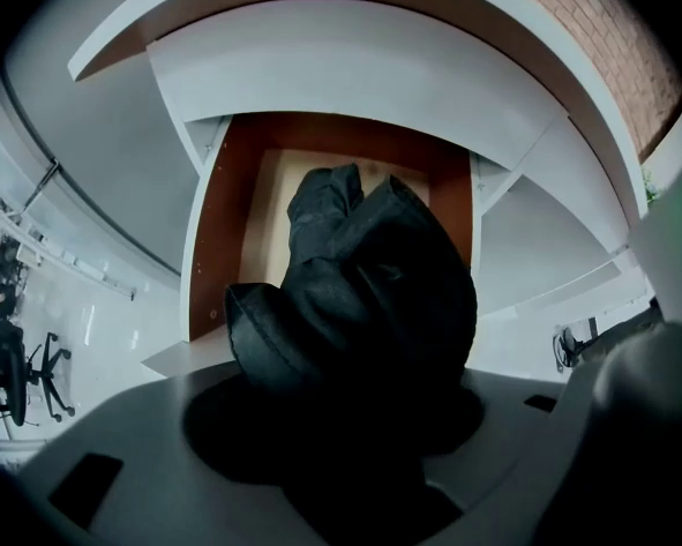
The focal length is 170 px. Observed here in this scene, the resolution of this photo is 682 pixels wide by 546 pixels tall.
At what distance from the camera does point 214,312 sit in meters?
0.178

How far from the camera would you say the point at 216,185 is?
0.482ft

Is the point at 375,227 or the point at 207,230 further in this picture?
the point at 207,230

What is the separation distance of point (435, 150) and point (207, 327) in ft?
1.185

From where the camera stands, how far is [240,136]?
159 millimetres

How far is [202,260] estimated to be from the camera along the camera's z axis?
14.9cm

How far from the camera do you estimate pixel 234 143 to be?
0.504 ft

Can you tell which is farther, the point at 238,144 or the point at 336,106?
the point at 238,144

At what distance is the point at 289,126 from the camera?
17.8cm

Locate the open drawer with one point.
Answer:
[220, 242]

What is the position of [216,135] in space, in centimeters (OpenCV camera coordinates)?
(-13.3, -14.7, 13.1)

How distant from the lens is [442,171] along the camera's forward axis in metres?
0.210

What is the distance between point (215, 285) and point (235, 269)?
0.049 m

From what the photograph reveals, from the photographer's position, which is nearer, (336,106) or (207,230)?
(336,106)

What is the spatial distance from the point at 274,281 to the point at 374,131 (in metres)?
0.240

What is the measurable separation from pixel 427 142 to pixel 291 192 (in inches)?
7.79

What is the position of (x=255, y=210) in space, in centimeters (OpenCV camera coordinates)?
(-12.6, -9.2, 23.2)

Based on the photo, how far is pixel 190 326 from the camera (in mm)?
138

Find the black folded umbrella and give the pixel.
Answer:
(357,300)
